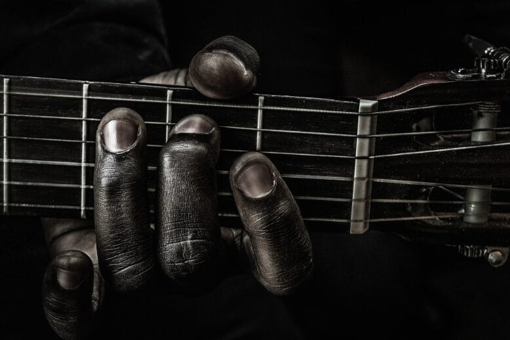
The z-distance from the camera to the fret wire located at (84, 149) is 292 millimetres.
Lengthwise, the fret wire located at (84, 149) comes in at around 50 millimetres.
